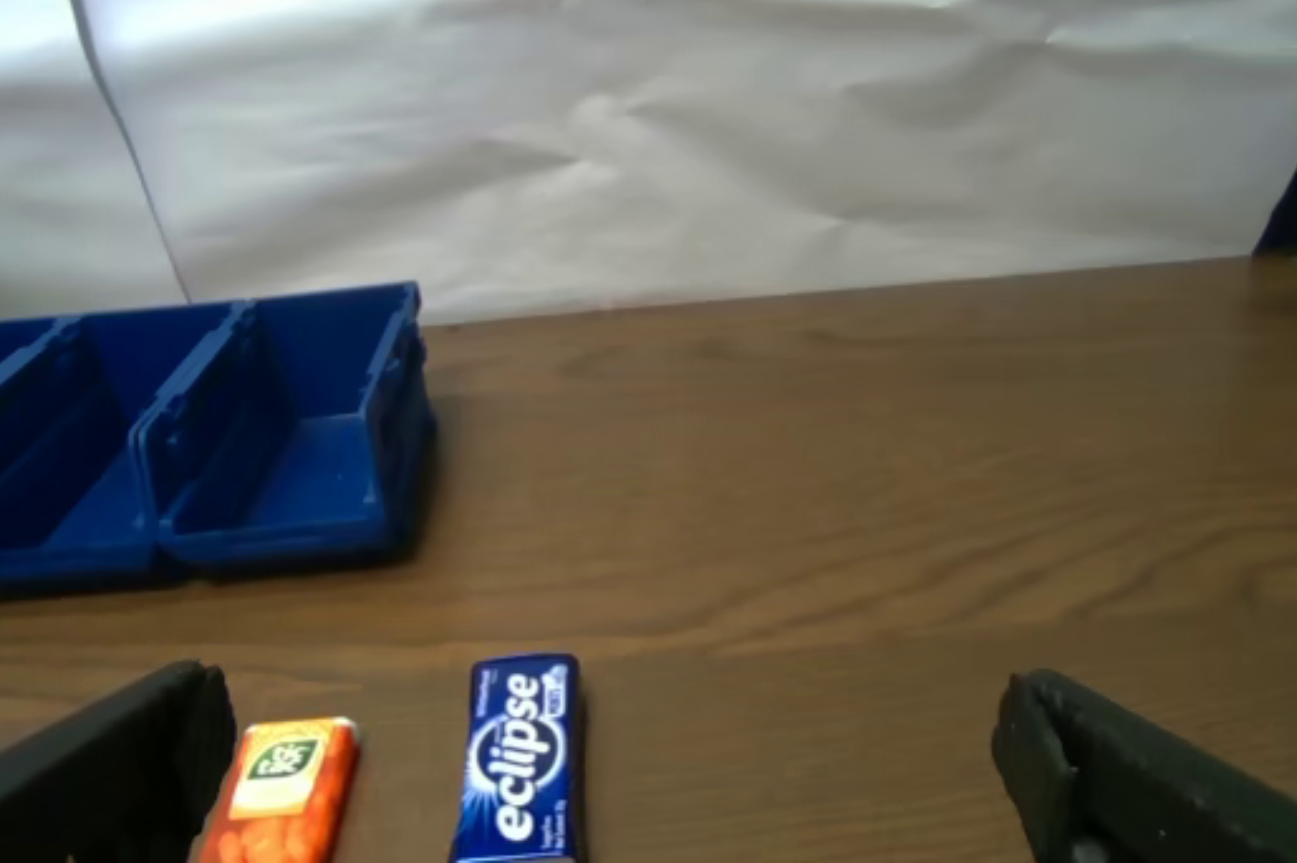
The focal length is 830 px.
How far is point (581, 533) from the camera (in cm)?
39.2
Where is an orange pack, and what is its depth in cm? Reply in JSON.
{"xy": [281, 801], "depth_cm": 26.0}
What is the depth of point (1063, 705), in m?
0.09
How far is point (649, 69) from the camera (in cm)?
51.7
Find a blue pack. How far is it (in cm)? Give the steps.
Location: (528, 712)
Edge pixels: (467, 757), (580, 759)
Size in the image = √((580 − 467)² + (759 − 757)²) = 113 px
Real size ≈ 3.6 cm
Depth = focal length × real size ÷ size in the image = 830 × 3.6 ÷ 113 = 26.4 cm
